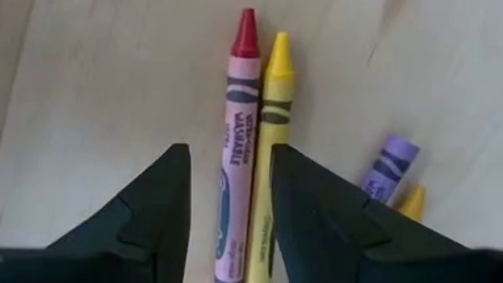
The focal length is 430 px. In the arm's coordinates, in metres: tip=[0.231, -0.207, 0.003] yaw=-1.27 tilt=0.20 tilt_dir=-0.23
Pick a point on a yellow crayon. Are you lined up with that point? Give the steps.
Yellow crayon: pixel (271, 129)
Spot straight below the gripper: (230, 158)
Offset right in the image ≈ 0.011 m
Offset up in the image ≈ 0.008 m
Image right, in the arm's axes = (cos(yaw), sin(yaw)) = (cos(-1.27), sin(-1.27)) = (0.296, -0.955)
Image up, in the arm's axes = (-sin(yaw), cos(yaw)) = (0.955, 0.296)
Move = offset right · image right + offset up · image up = 0.011 · (0.296, -0.955) + 0.008 · (0.955, 0.296) = (0.011, -0.008) m
Target = tip + move = (0.231, -0.207) + (0.011, -0.008) = (0.242, -0.215) m
Length of the move = √(0.011² + (-0.008)²) = 0.014 m
Lined up (within 0.02 m)? 0.014 < 0.02, so yes
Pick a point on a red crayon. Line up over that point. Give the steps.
Red crayon: pixel (240, 116)
Spot straight below the gripper: (230, 158)
Offset right in the image ≈ 0.002 m
Offset up in the image ≈ 0.012 m
Image right, in the arm's axes = (cos(yaw), sin(yaw)) = (cos(-1.27), sin(-1.27)) = (0.296, -0.955)
Image up, in the arm's axes = (-sin(yaw), cos(yaw)) = (0.955, 0.296)
Move = offset right · image right + offset up · image up = 0.002 · (0.296, -0.955) + 0.012 · (0.955, 0.296) = (0.012, 0.002) m
Target = tip + move = (0.231, -0.207) + (0.012, 0.002) = (0.243, -0.205) m
Length of the move = √(0.012² + 0.002²) = 0.012 m
Lined up before the move (within 0.02 m)? 0.012 < 0.02, so yes
